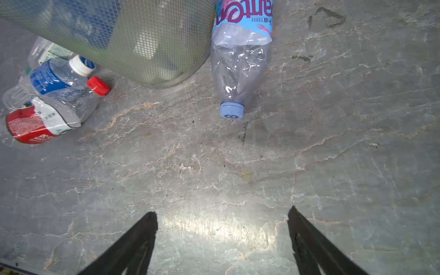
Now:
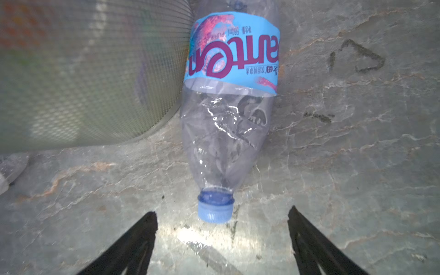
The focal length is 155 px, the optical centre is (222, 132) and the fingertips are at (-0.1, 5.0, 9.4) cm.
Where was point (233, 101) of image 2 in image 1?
[244, 40]
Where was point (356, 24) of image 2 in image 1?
out of view
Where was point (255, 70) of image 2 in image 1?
[257, 19]
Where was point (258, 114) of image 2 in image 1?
[259, 52]
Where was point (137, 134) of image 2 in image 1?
[176, 75]
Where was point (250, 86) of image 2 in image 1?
[254, 31]
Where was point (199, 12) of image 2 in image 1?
out of view
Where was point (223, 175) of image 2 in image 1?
[237, 89]
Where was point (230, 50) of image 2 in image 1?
[242, 6]
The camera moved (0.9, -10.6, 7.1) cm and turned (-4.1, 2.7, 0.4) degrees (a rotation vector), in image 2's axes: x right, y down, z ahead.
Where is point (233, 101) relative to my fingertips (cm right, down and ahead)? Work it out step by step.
Match in image 1: (244, 40)
Lens distortion: small, but non-square pixels can throw off triangulation
Depth ≈ 12.8 cm
Right of the camera ≈ 0.9 cm
Down from the camera ≈ -2.4 cm
Offset = (right, down, depth) - fingertips = (0.9, -2.4, 12.8) - (-0.1, 5.0, 9.4) = (1.0, -7.4, 3.4) cm
Between the fingers? no
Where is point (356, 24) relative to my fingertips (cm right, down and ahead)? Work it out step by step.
Match in image 1: out of view, so can't triangulate
Depth ≈ 15.5 cm
Right of the camera ≈ 13.5 cm
Down from the camera ≈ -10.2 cm
Offset = (right, down, depth) - fingertips = (13.5, -10.2, 15.5) - (-0.1, 5.0, 9.4) = (13.6, -15.2, 6.1) cm
Between the fingers? no
